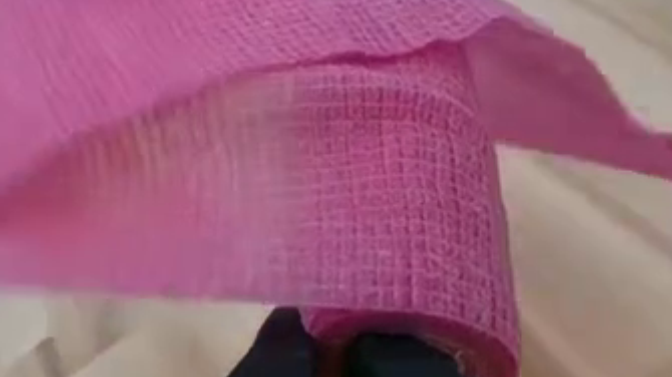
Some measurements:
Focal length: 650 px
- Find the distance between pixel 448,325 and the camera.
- 89 millimetres.
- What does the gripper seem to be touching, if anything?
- The end of a pink roll
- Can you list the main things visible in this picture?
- Pink textured roll, dark gripper tips, pale wrinkled surface
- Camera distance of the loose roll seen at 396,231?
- 93 millimetres.
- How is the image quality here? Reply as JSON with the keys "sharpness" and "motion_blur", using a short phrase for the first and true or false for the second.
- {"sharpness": "partly blurred", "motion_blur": true}
